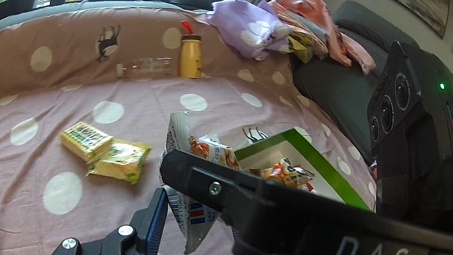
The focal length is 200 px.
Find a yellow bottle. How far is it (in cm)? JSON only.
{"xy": [190, 56], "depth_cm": 54.3}
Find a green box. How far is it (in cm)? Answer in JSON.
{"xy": [310, 165], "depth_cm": 35.4}
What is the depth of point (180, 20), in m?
0.523
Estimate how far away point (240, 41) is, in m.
0.564
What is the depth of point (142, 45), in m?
0.494
